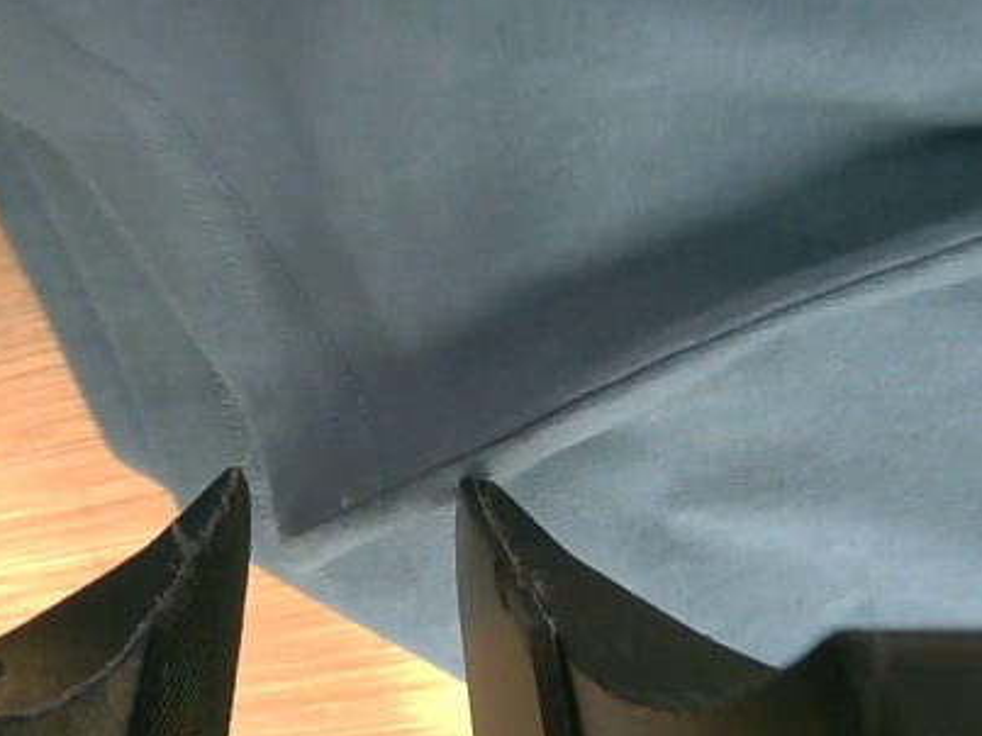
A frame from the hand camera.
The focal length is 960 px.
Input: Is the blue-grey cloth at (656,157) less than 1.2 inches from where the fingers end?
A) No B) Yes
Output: A
